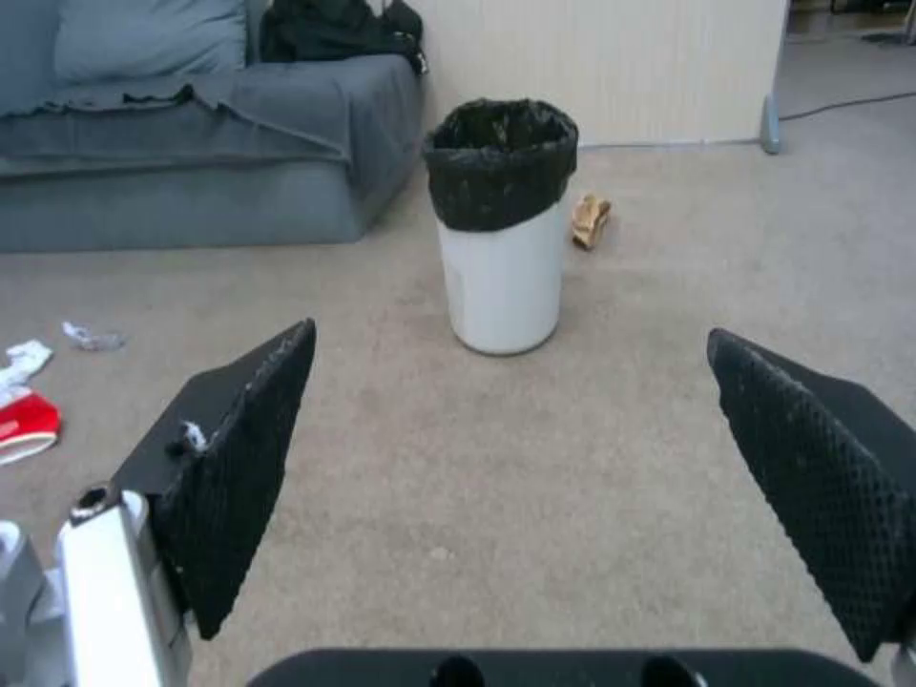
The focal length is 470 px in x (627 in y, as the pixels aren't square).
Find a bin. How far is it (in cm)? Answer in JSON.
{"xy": [502, 222], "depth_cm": 69.5}
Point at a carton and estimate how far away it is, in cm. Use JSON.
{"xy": [27, 425], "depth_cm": 73.5}
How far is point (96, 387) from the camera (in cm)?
83.3
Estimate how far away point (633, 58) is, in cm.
160.1
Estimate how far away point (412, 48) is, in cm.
157.6
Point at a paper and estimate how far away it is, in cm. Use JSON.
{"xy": [591, 219], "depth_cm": 107.3}
